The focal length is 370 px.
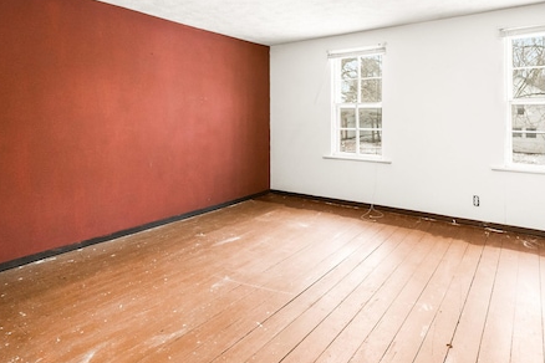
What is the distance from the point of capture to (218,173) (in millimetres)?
5496

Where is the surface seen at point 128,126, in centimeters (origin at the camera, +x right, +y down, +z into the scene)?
(-160, -64, 433)

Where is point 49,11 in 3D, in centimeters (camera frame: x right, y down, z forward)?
(-206, -160, 360)

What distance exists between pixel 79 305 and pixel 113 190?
1.67m

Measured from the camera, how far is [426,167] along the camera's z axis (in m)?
4.63

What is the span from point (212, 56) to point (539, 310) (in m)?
4.70

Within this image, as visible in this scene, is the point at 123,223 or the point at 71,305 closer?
the point at 71,305

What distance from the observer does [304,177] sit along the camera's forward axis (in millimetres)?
6030

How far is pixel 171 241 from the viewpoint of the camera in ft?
13.6

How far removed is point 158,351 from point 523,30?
14.9 ft

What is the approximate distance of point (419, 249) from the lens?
11.8 ft

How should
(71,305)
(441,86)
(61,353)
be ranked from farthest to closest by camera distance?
(441,86)
(71,305)
(61,353)

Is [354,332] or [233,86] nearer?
[354,332]

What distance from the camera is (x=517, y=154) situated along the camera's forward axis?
4037 mm

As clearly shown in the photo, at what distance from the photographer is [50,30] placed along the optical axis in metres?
3.62

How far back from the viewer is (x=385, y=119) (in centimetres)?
495

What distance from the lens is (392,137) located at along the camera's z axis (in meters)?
4.90

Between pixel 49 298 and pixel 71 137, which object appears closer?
pixel 49 298

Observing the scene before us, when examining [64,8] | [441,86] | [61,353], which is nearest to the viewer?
[61,353]

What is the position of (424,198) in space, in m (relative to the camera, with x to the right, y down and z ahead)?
(2.02, 0.22, 4.69)

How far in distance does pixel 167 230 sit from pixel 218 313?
2.16 metres

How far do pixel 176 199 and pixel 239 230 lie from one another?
103 cm

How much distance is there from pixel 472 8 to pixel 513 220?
2476 millimetres
